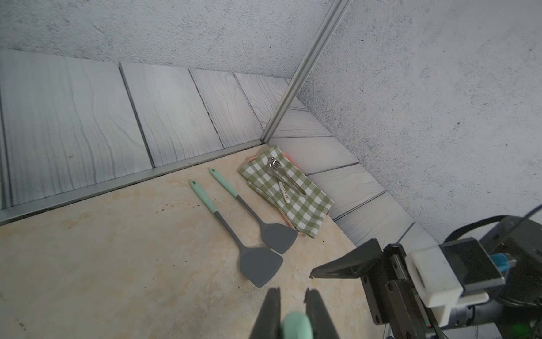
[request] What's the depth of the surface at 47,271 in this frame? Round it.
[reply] around 34 centimetres
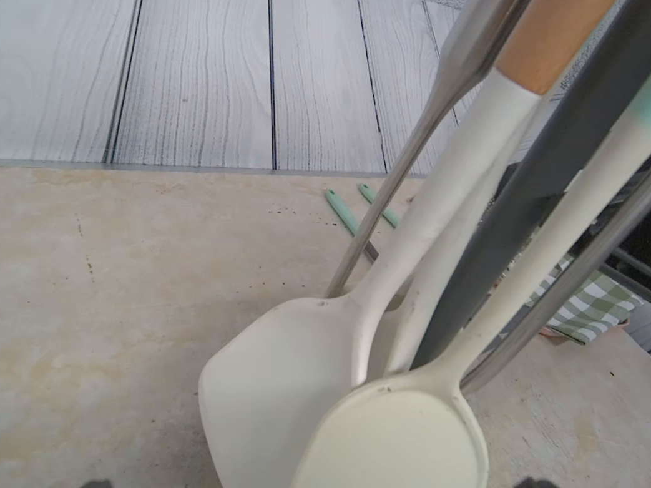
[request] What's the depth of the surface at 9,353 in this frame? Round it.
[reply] around 29 centimetres
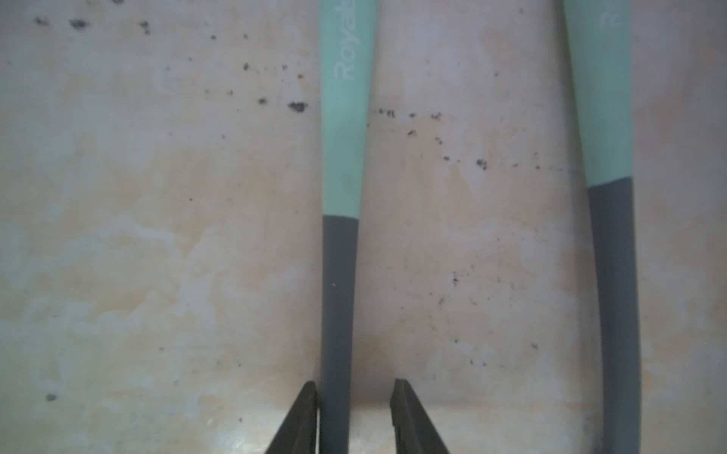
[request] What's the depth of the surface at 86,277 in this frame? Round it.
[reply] around 9 centimetres
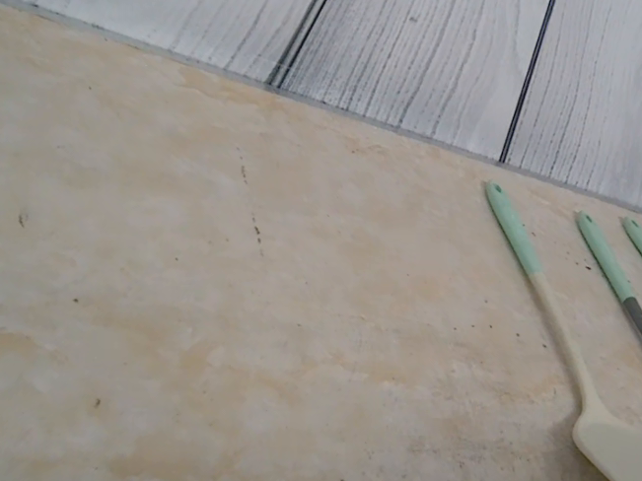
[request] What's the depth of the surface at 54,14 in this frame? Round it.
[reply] around 48 centimetres
